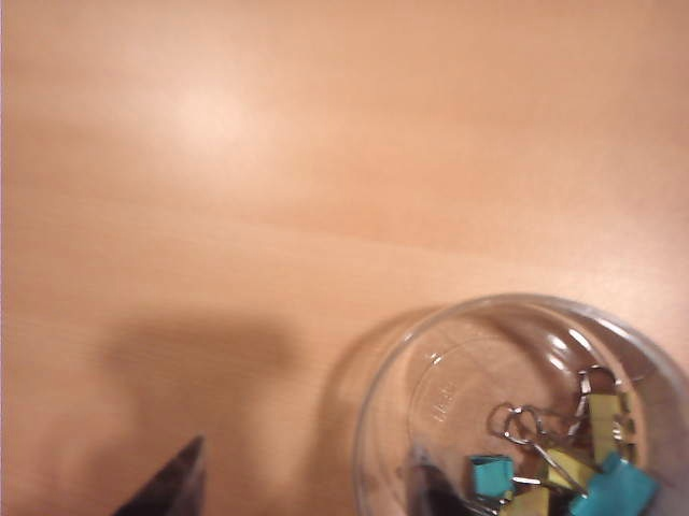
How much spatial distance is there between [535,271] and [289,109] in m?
0.127

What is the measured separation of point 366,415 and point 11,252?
0.609ft

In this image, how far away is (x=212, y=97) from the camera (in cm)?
22.6

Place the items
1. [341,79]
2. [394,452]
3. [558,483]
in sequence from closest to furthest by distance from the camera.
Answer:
[558,483]
[394,452]
[341,79]

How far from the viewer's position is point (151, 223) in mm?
224

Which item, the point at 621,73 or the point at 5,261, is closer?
the point at 621,73

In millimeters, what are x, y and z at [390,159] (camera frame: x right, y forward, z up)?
(16, 209, 43)

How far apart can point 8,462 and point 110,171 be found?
0.464 ft

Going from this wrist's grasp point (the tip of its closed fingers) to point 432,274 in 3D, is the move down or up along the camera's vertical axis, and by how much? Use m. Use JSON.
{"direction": "up", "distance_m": 0.032}

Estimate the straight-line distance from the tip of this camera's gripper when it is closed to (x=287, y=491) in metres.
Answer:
0.120

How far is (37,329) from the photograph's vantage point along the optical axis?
22.8 centimetres

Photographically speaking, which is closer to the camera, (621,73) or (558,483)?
(558,483)

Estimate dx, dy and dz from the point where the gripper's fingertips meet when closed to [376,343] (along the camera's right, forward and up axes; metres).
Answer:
(0.019, 0.106, 0.003)

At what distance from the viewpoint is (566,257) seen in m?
0.192

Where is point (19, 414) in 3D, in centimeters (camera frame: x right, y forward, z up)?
(-15.3, 22.4, -7.1)

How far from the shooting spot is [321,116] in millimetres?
216

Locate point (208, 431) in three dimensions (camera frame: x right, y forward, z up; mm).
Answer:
(-62, 209, -73)

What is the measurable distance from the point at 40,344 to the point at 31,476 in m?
0.059

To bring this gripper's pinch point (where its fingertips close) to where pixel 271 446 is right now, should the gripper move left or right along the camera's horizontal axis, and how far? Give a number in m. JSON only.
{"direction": "left", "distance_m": 0.025}

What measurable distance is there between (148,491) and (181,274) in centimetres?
15.2

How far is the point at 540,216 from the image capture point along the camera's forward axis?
19.6 cm

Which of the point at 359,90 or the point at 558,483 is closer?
the point at 558,483

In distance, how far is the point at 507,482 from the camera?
0.586 ft

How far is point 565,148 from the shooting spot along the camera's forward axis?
0.197m

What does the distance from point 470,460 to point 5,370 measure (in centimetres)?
21.2

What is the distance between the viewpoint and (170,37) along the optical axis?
0.234 metres

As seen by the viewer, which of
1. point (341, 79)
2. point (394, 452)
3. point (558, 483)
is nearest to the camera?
point (558, 483)
